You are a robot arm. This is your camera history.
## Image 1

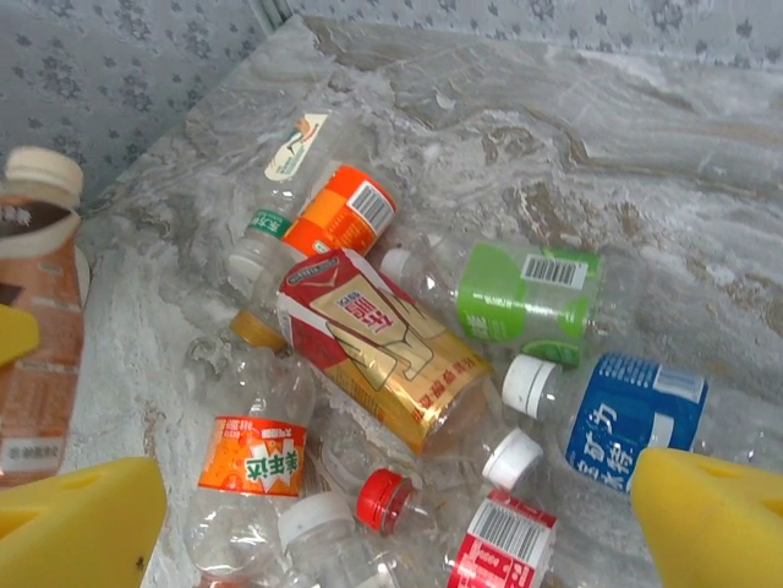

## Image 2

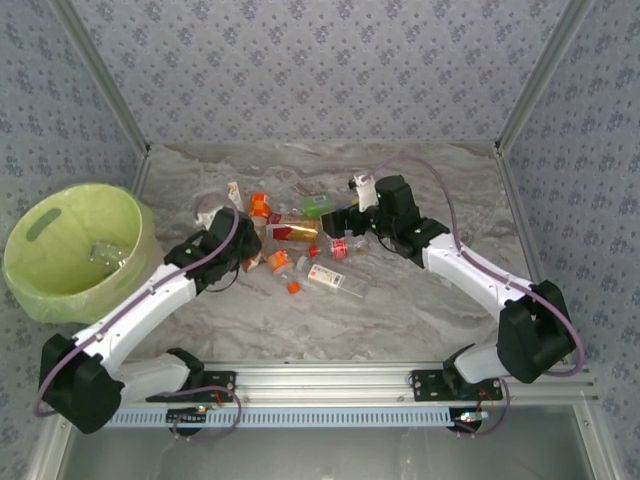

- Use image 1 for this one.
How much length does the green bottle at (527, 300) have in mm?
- around 139 millimeters
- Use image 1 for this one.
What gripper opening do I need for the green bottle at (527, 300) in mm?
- around 62 millimeters
